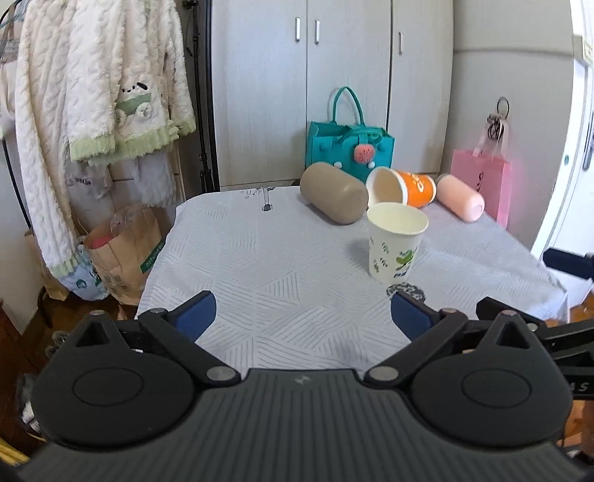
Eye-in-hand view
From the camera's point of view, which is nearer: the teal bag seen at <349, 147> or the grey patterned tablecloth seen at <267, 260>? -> The grey patterned tablecloth
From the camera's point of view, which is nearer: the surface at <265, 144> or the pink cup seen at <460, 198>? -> The pink cup seen at <460, 198>
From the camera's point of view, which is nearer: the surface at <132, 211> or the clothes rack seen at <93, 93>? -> The clothes rack seen at <93, 93>
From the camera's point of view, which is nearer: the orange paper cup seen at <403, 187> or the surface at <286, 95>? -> The orange paper cup seen at <403, 187>
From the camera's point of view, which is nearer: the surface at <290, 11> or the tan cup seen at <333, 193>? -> The tan cup seen at <333, 193>
